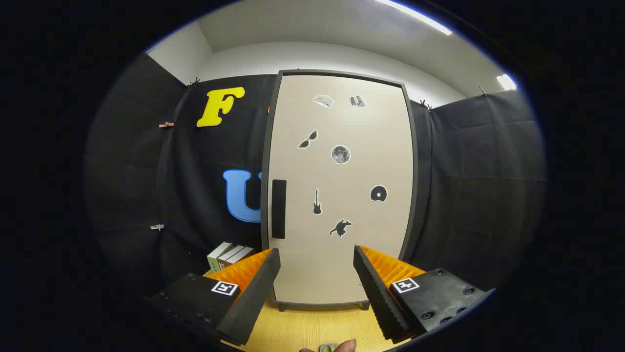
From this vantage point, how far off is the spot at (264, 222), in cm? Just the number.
34.1

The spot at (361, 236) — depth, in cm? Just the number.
35.1

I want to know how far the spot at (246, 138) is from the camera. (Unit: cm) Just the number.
75.2

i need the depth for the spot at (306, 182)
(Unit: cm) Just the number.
34.3

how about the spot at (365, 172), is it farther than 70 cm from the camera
no

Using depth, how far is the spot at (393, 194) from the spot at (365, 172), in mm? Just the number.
92

